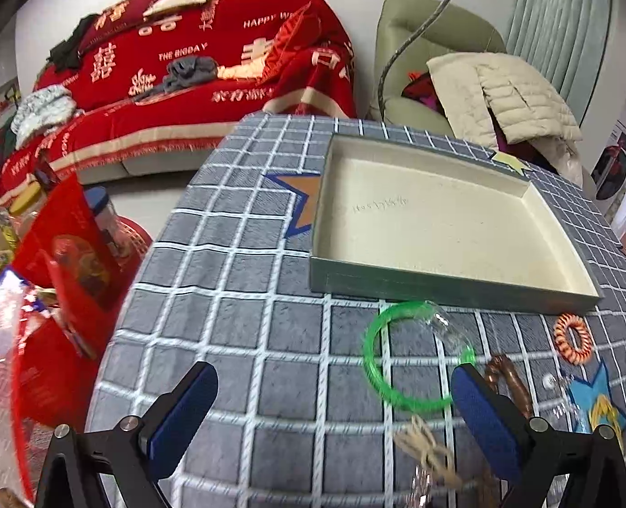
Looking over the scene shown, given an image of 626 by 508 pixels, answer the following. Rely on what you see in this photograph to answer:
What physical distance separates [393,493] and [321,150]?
0.37m

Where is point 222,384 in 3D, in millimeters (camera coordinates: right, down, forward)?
(-56, 76, 148)

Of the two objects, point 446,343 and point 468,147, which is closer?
point 446,343

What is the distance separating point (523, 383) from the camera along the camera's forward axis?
0.476 feet

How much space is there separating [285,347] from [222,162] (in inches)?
9.71

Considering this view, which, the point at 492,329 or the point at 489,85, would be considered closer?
the point at 492,329

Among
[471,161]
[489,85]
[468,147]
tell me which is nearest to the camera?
[471,161]

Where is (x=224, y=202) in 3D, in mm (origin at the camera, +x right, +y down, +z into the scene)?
(-88, -52, 265)

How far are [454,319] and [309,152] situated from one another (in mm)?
266

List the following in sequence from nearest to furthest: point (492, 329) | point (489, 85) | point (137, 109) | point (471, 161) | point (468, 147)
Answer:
point (492, 329), point (471, 161), point (468, 147), point (489, 85), point (137, 109)

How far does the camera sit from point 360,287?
18.7 centimetres

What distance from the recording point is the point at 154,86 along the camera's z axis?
3.855 ft

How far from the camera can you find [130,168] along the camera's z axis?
3.550 ft

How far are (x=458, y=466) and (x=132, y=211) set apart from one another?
142.0 cm

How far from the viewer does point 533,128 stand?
0.50 metres

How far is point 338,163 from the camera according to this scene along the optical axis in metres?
0.32

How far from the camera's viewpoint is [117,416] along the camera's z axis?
0.12m

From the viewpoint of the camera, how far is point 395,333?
176 millimetres

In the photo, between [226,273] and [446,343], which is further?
[226,273]

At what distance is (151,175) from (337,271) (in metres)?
1.49

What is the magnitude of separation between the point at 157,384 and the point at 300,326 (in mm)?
103

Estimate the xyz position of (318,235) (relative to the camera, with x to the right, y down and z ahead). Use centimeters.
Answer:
(0.4, -1.4, 20.8)

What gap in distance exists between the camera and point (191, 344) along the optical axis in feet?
0.54
